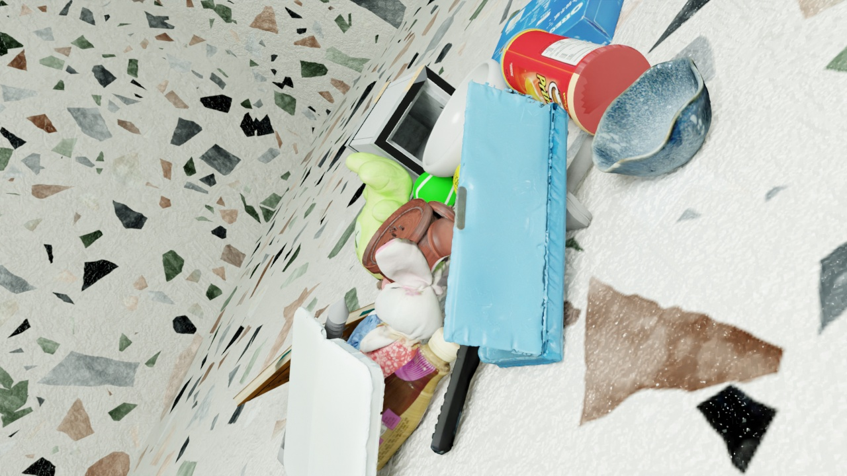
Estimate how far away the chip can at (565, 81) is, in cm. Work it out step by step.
Edges: (516, 34), (620, 95)
Real size parallel to the image plane ≈ 13.2 cm
Size in the image = √((620 - 516)² + (95 - 34)²) = 121 px
Focal length ≈ 610 px
Distance = focal length · real size / size in the image = 610 · 13.2 / 121 = 66.5 cm
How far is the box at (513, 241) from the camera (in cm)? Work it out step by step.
Edges: (508, 89), (501, 367)
Real size parallel to the image plane ≈ 24.4 cm
Size in the image = √((508 - 501)² + (367 - 89)²) = 278 px
Distance = focal length · real size / size in the image = 610 · 24.4 / 278 = 53.5 cm
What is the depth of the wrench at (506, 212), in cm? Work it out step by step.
Edges: (511, 129), (504, 323)
Real size parallel to the image plane ≈ 22.1 cm
Size in the image = √((511 - 504)² + (323 - 129)²) = 194 px
Distance = focal length · real size / size in the image = 610 · 22.1 / 194 = 69.5 cm
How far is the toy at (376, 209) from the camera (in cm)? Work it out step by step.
Edges: (349, 155), (362, 264)
Real size parallel to the image plane ≈ 16.7 cm
Size in the image = √((362 - 349)² + (264 - 155)²) = 110 px
Distance = focal length · real size / size in the image = 610 · 16.7 / 110 = 92.6 cm
